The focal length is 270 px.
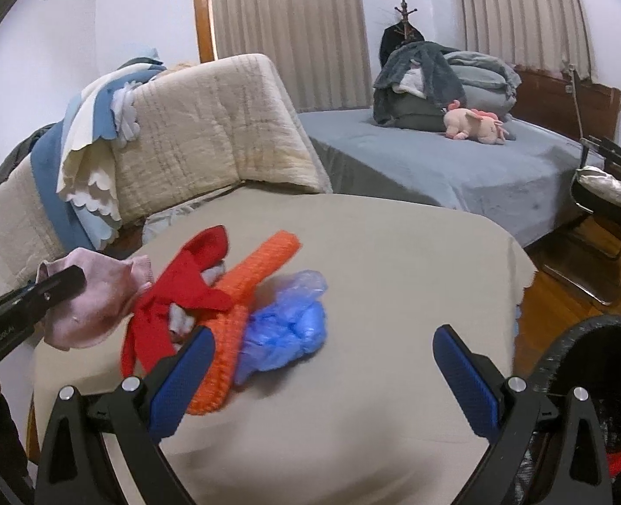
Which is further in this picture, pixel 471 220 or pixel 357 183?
pixel 357 183

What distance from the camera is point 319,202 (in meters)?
0.457

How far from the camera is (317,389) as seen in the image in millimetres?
195

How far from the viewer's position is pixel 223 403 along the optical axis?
0.190 m

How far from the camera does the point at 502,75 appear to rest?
33.58 inches

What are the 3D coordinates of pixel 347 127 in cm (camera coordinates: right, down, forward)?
(18.5, -65.5, 128.9)

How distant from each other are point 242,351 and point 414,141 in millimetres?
1009

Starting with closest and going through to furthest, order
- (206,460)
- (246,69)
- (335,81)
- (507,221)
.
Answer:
(206,460) < (246,69) < (507,221) < (335,81)

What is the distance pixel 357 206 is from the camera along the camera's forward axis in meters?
0.429

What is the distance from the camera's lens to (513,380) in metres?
0.059

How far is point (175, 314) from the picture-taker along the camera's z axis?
198 millimetres

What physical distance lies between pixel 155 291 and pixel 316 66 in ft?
8.388

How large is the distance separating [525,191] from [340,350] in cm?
88.3

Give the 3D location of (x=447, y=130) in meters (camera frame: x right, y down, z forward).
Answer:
(0.611, -0.555, 1.001)

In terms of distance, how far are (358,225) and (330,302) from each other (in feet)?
0.497

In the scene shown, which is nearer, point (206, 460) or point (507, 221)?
point (206, 460)

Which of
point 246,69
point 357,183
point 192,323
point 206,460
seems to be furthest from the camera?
point 357,183

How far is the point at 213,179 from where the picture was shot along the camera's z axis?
0.521 metres

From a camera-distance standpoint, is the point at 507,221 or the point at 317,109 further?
the point at 317,109

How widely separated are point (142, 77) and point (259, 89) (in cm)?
32.2

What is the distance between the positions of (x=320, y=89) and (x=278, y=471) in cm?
266.4

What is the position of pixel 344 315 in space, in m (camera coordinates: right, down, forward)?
(0.033, 0.062, 0.255)

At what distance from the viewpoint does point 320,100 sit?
2.256m
